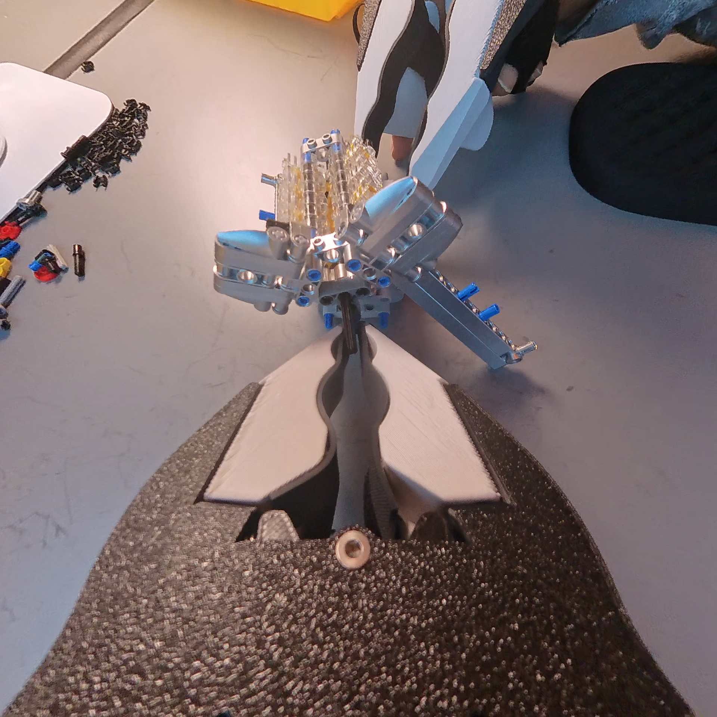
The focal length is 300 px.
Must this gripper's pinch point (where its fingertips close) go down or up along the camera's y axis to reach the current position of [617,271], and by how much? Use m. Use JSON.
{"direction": "up", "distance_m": 0.039}

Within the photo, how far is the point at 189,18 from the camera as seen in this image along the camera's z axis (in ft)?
0.981

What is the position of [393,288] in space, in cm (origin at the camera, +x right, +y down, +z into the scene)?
(1.7, -3.5, 15.0)

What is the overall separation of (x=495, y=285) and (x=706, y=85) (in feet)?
0.667

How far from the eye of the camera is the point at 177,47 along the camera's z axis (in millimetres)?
285

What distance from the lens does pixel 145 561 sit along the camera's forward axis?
0.176 feet

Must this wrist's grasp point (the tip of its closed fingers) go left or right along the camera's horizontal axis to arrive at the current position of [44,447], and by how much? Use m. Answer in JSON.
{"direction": "left", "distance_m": 0.177}

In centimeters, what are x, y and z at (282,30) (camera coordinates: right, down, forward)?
(-7.1, -31.1, 28.4)

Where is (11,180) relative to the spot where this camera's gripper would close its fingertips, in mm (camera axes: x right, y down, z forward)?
(-270, -124, 81)

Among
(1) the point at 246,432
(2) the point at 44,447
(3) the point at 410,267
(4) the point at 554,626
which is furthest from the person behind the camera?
(2) the point at 44,447

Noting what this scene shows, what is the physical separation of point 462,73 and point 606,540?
0.755 feet

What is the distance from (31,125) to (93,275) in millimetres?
175

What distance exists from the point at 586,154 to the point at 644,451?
189mm

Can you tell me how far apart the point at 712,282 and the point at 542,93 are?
0.186m

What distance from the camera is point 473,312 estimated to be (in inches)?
5.63

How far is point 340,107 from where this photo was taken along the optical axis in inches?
9.71

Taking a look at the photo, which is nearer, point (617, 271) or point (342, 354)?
point (342, 354)

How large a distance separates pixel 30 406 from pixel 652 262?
38.5 cm

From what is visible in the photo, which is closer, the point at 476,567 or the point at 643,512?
the point at 476,567

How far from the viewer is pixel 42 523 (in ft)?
0.514

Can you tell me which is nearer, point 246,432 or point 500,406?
point 246,432

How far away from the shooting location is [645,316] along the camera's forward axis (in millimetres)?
174

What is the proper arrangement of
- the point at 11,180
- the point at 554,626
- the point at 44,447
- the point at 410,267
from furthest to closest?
the point at 11,180 → the point at 44,447 → the point at 410,267 → the point at 554,626

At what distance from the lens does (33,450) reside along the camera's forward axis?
0.169 metres

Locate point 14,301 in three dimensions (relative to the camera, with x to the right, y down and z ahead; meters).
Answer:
(-0.231, -0.038, 0.202)

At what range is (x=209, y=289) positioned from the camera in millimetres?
198

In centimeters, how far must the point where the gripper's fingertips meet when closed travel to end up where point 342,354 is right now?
3.7
